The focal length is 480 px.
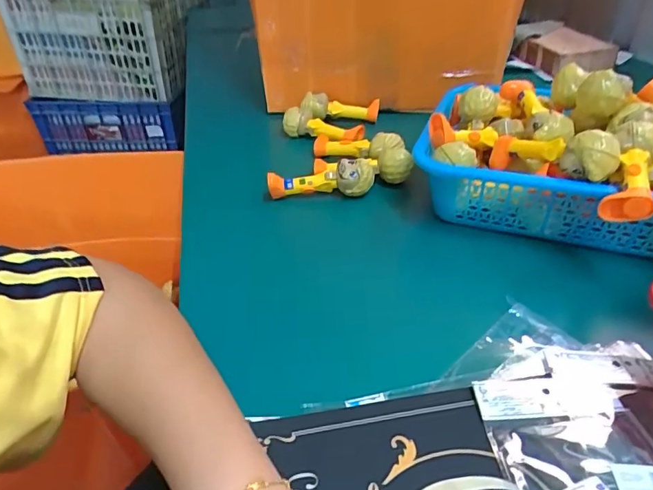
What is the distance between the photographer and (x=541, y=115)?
510 millimetres

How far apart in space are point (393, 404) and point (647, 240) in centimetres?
29.7

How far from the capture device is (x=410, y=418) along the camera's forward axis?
33.8cm

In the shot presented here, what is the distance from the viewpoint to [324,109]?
2.563ft

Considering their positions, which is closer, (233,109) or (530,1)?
(530,1)

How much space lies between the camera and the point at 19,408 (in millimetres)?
261

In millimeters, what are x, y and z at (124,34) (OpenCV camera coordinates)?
(-731, -762, 1708)

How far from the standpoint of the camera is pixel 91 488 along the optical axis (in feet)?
1.71

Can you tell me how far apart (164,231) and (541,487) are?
843 millimetres

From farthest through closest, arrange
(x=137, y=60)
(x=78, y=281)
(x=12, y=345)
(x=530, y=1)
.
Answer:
(x=137, y=60)
(x=530, y=1)
(x=78, y=281)
(x=12, y=345)

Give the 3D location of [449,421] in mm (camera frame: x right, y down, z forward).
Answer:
(86, 123, 333)

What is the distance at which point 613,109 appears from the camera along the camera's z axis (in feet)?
1.57

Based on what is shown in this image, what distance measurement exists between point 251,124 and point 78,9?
91.2 cm

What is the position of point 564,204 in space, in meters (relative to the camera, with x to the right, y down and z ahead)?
(0.228, -0.039, 0.461)

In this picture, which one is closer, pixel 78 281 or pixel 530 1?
pixel 78 281

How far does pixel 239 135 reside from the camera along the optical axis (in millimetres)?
1420

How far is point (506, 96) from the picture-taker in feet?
1.91

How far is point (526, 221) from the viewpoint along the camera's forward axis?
1.620ft

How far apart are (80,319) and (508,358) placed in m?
0.32

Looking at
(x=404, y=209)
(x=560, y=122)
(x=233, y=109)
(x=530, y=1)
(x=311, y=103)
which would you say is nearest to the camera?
(x=560, y=122)

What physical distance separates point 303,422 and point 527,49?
974mm

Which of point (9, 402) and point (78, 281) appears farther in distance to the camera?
point (78, 281)

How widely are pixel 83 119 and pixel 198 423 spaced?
2.20 metres
